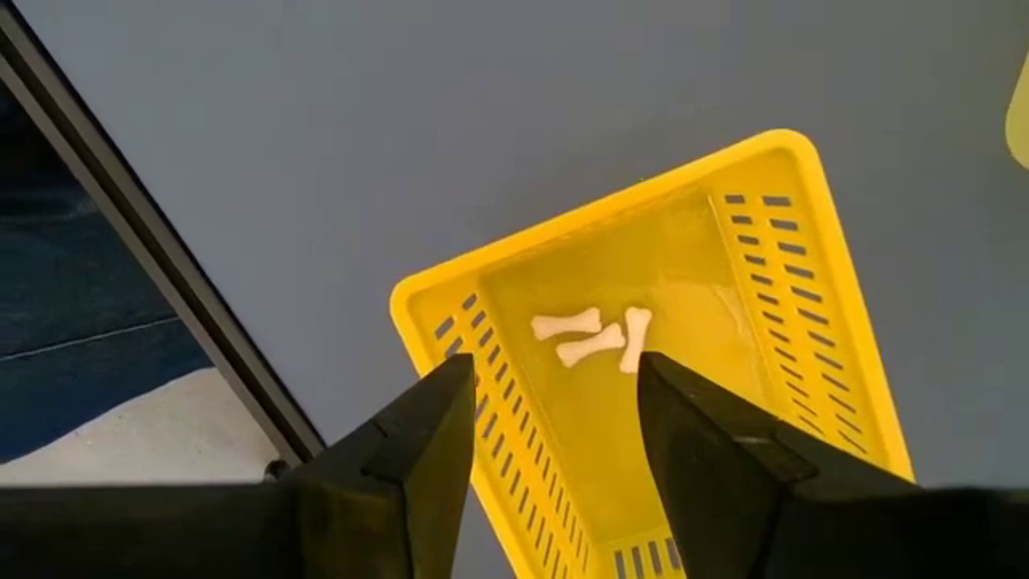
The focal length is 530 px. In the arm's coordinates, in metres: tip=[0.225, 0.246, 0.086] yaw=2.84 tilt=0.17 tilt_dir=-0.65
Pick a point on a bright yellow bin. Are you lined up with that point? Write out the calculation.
Bright yellow bin: pixel (676, 306)
Going straight down, the gripper lands at: (581, 270)
Error right in the image ≈ 0.034 m
Error up in the image ≈ -0.012 m
Image right, in the arm's axes = (cos(yaw), sin(yaw)) = (cos(2.84), sin(2.84)) = (-0.955, 0.297)
Image up, in the arm's axes = (-sin(yaw), cos(yaw)) = (-0.297, -0.955)
Move = error right * image right + error up * image up = 0.034 * (-0.955, 0.297) + (-0.012) * (-0.297, -0.955) = (-0.029, 0.022) m
New position = tip + move = (0.225, 0.246) + (-0.029, 0.022) = (0.196, 0.268) m
Distance to move = sqrt((-0.029)^2 + 0.022^2) = 0.036 m
Lined up (within 0.02 m)? 0.036 >= 0.02, so no
